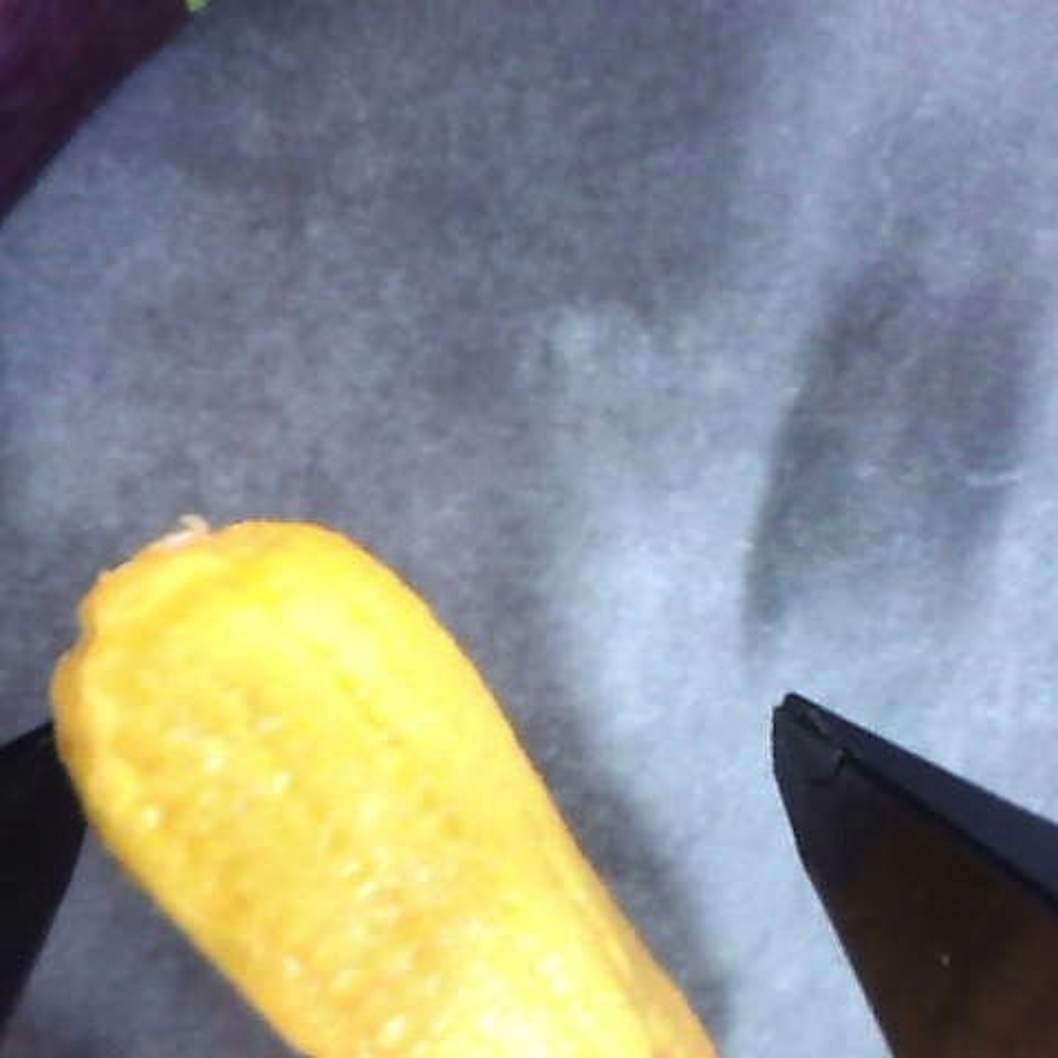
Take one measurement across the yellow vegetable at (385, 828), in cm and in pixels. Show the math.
True span ≈ 4.3 cm
Edges: (197, 948), (519, 743)
Apparent span = √((519 - 197)² + (948 - 743)²) = 382 px
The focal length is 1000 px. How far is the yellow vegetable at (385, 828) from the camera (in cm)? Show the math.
Distance from the camera = focal length × true span / apparent span = 1000 × 4.3 / 382 = 11.3 cm
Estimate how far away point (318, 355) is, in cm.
13.6
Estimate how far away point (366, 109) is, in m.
0.132
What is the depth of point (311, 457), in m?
0.138
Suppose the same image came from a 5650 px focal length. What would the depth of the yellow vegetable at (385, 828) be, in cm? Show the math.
Distance from the camera = focal length × true span / apparent span = 5650 × 4.3 / 382 = 63.6 cm
